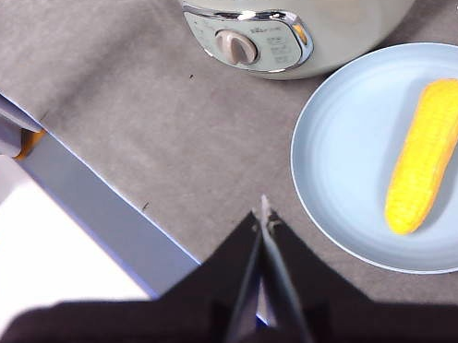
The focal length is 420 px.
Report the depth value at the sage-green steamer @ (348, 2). 33.0 centimetres.
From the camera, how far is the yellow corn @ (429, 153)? 31.3 centimetres.
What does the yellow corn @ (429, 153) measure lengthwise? 13.1 centimetres.
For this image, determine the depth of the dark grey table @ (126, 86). 50.7 centimetres.
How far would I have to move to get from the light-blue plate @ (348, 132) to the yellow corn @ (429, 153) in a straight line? 8.4 centimetres.
